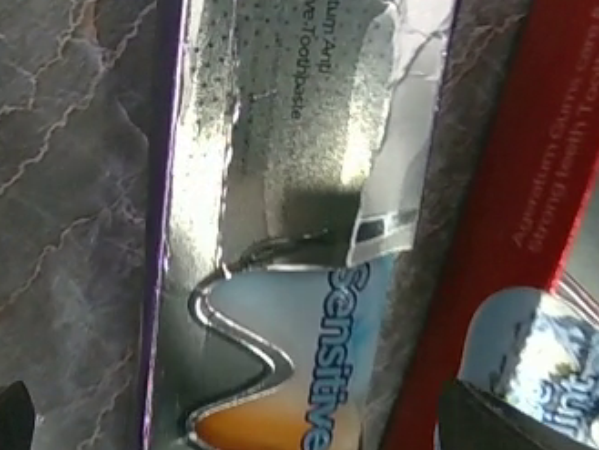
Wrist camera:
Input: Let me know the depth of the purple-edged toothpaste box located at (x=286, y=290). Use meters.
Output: I'd estimate 0.128 meters.
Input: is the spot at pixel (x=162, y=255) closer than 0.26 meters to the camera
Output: yes
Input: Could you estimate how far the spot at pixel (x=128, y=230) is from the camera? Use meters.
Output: Looks like 0.161 meters.
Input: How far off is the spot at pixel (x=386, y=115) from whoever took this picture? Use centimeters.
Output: 12.7 centimeters from the camera.
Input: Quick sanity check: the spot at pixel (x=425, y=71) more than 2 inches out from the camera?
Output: yes
